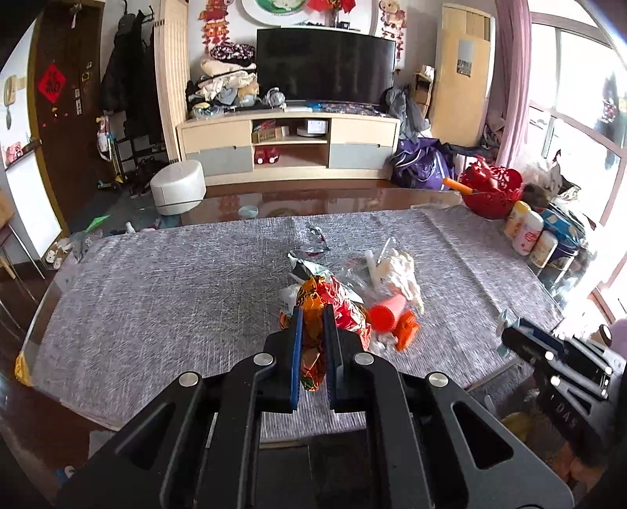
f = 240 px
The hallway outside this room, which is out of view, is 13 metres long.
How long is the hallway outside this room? 13 metres
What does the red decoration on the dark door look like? It is a red diamond shape with a gold-coloured character or design on it.
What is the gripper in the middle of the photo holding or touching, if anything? Its jaws are at a shiny red and gold wrapper, but it isn't clear whether they are gripping it.
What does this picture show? It shows a living room with a cloth-covered table in front, a television on a cabinet behind it, and black gripper arms reaching in from the bottom.
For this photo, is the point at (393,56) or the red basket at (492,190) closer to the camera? The red basket at (492,190) is the nearer one.
